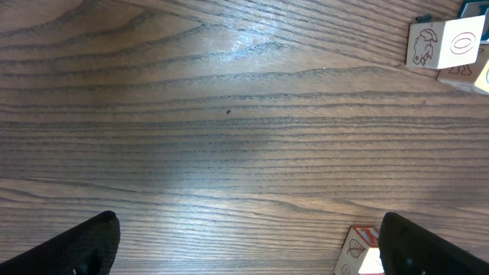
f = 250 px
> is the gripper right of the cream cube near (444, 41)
No.
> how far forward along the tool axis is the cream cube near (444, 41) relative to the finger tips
102mm.
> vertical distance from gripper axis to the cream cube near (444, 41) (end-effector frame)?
Up 58mm.
